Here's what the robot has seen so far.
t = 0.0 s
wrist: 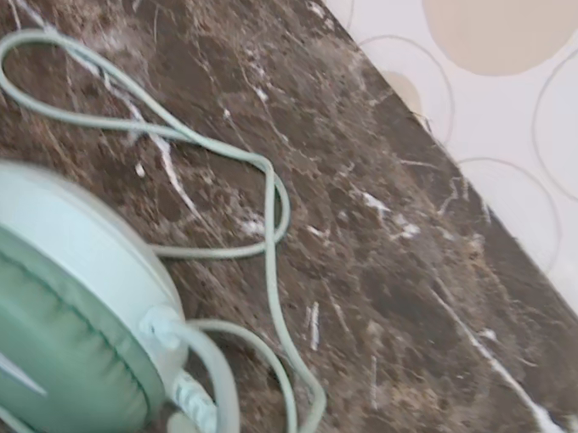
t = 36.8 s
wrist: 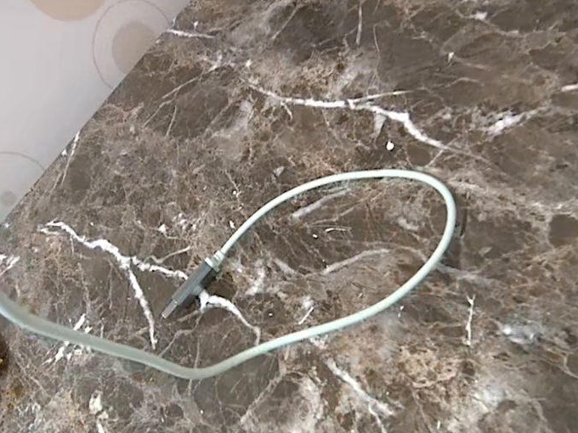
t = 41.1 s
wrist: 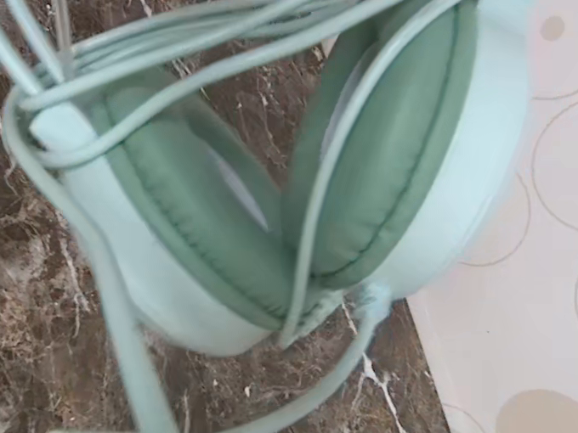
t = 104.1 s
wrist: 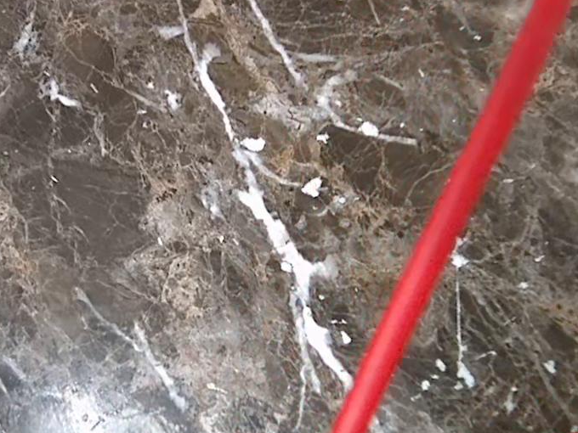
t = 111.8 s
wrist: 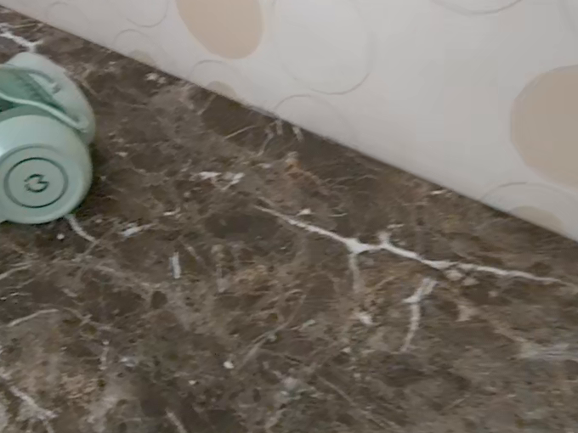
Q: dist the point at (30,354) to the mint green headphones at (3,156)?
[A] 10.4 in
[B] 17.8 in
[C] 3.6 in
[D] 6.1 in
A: D
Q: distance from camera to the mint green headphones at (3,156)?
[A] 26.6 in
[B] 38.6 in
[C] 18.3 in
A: C
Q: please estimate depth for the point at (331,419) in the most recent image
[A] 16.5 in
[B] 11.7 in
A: A
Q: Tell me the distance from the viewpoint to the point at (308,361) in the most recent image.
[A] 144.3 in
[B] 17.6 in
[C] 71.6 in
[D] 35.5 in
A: B
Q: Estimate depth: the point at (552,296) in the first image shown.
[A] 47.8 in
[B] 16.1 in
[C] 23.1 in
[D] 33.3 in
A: B
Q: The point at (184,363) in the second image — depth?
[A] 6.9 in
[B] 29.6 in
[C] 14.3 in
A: C
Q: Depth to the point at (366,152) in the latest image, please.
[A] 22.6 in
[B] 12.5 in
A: A
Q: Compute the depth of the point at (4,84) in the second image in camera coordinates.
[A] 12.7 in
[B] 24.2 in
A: B
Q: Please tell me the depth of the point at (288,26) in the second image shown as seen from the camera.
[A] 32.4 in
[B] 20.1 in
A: B
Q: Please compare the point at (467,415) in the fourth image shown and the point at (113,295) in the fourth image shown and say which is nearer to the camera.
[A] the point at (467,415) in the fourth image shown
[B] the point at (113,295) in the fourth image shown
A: A
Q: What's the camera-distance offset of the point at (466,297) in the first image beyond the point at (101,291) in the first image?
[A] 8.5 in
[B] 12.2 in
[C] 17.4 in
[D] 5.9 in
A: A
